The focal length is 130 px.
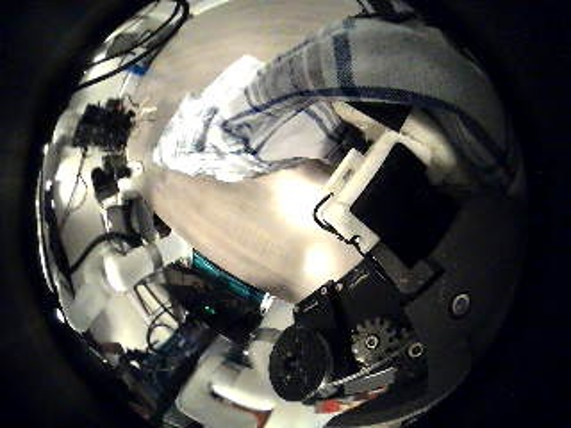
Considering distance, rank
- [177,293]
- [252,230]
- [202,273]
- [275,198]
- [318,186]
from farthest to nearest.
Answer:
[202,273] → [177,293] → [252,230] → [275,198] → [318,186]

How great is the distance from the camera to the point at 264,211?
245 mm

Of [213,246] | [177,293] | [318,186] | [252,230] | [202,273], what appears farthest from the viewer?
[202,273]

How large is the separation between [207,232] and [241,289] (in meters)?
0.263

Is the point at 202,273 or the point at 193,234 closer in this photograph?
the point at 193,234

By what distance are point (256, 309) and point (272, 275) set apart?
27.5 centimetres

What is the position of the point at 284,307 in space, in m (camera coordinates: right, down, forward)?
(0.011, 0.277, 0.332)

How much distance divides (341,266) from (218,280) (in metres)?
0.444

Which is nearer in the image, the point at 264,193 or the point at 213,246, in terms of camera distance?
the point at 264,193

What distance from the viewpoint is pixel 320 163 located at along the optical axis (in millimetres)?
204

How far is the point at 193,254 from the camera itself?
1.487 feet

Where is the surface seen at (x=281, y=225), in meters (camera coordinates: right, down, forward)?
(0.001, 0.027, 0.242)

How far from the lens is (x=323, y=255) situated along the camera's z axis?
23.1 centimetres

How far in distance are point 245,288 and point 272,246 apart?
0.276 meters

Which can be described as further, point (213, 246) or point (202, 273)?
point (202, 273)

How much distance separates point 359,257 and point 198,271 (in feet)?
1.881

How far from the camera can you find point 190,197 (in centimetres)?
29.3

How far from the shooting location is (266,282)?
27.8cm

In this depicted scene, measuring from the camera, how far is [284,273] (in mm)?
260

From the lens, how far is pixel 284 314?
0.311 m

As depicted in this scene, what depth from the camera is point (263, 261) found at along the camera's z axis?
0.268 metres

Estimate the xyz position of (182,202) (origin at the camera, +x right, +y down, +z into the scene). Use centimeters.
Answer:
(-25.6, -2.1, 30.4)

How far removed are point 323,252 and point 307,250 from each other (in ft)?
0.096
